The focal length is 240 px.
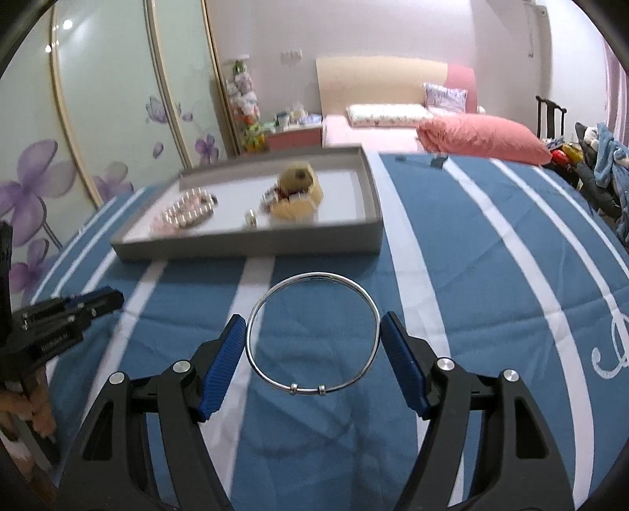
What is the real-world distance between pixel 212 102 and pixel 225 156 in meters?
0.529

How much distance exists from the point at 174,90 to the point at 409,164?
5.390ft

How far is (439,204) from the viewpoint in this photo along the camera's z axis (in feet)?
0.839

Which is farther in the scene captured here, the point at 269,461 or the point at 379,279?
the point at 379,279

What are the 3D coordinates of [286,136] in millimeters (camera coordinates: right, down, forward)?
(-227, -955, 1785)

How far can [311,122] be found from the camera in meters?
1.763

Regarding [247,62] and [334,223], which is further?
[247,62]

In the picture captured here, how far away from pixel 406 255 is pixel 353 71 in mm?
2102

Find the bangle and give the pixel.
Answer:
(313, 338)

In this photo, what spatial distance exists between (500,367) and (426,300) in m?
0.078

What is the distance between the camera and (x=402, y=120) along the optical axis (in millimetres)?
1474

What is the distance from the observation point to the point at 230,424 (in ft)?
0.380

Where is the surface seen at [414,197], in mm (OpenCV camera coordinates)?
(122, -70, 273)

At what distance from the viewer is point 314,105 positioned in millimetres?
1892

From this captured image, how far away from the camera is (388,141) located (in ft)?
4.275

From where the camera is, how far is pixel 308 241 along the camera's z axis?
0.204 meters

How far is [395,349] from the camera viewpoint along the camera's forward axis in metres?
0.091

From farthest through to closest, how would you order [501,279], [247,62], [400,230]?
[247,62] > [400,230] > [501,279]
